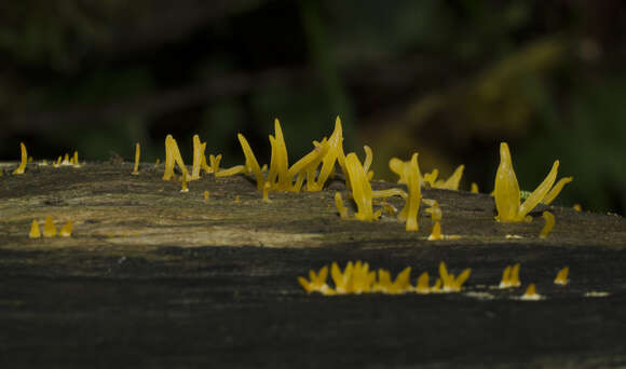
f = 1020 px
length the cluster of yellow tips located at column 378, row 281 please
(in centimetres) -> 1.9 cm
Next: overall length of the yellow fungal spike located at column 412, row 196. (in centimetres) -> 1.0 cm
